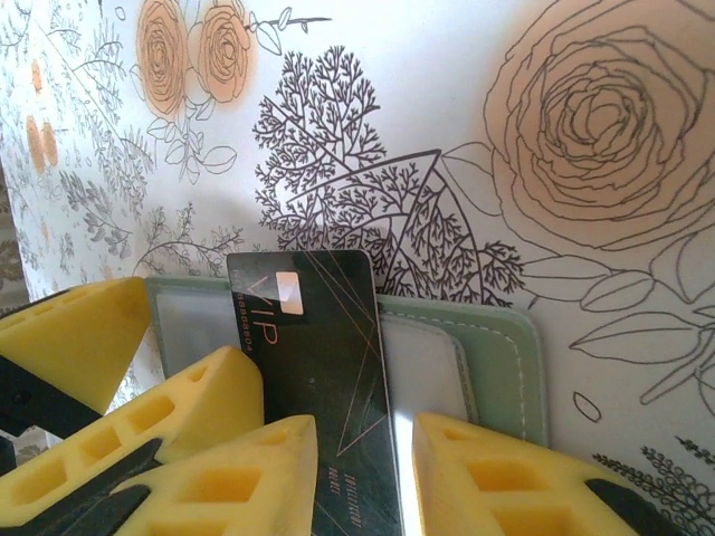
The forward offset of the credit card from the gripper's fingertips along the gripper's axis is 24 millimetres.
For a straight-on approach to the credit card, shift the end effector 15 millimetres left and 18 millimetres up.
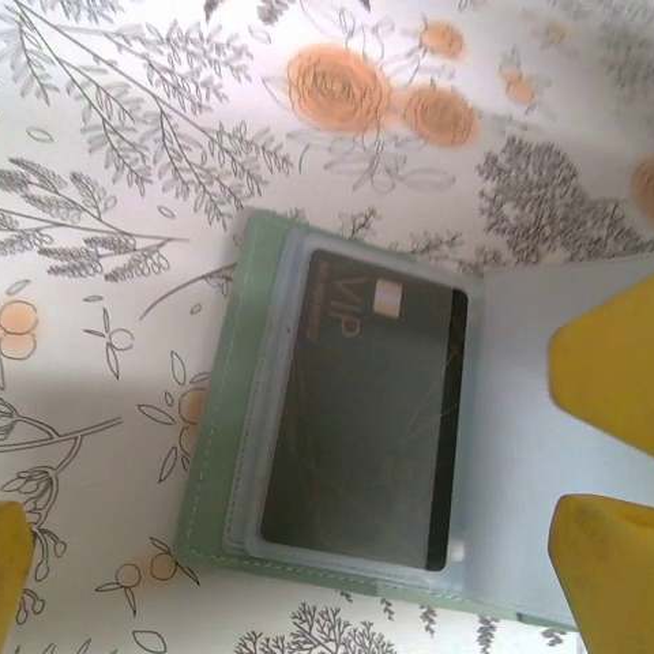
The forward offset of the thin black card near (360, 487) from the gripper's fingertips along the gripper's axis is 43 millimetres.
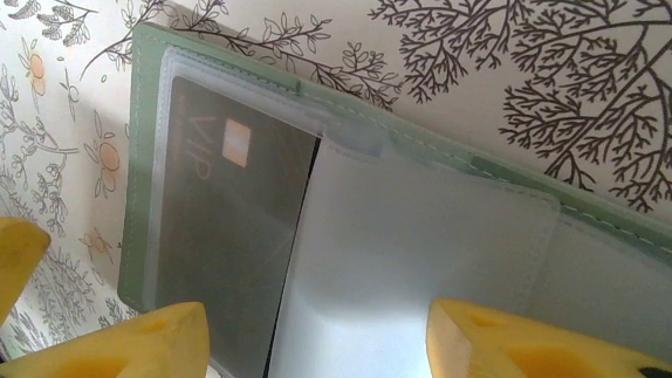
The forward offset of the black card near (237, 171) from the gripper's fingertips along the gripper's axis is 37 millimetres.
